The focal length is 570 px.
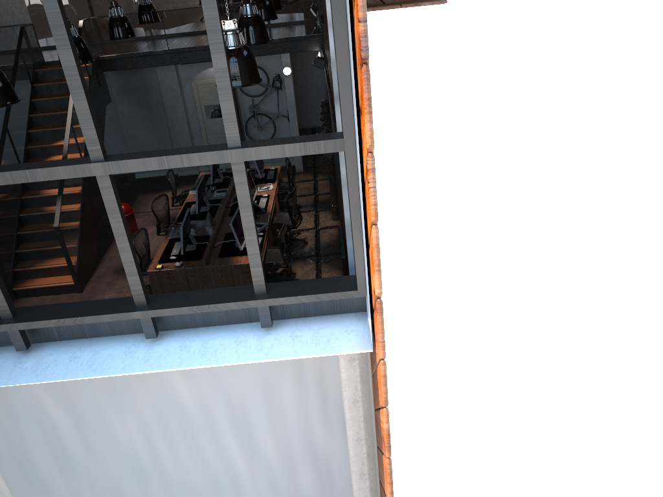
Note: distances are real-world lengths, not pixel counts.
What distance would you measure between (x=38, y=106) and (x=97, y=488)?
918 cm

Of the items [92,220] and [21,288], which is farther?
[92,220]

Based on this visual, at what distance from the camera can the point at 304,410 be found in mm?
3828

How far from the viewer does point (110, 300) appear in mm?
3043

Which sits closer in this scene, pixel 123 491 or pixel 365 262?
pixel 365 262

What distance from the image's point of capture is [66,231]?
950 centimetres

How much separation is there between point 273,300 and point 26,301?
8346mm

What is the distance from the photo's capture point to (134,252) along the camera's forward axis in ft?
9.38

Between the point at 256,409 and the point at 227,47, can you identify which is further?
the point at 227,47

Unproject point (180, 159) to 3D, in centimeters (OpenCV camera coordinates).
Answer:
(-68, -40, 258)

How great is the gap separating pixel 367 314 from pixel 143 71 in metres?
12.0

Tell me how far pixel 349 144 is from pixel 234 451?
248cm

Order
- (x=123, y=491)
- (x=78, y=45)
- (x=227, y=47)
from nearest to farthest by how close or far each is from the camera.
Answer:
(x=123, y=491) < (x=227, y=47) < (x=78, y=45)

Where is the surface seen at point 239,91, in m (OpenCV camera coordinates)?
(-2.16, -3.68, 13.44)

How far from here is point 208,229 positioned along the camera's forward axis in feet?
32.3

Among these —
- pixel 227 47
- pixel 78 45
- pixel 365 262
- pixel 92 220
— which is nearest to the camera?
pixel 365 262

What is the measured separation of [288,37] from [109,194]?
9.80 meters

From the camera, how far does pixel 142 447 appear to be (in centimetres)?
394

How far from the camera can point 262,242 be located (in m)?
9.23

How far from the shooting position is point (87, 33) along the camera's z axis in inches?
440

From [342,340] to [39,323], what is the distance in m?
1.56

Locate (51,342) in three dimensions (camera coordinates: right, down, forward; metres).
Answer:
(-1.55, 0.52, 3.18)

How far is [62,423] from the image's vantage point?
3801 millimetres
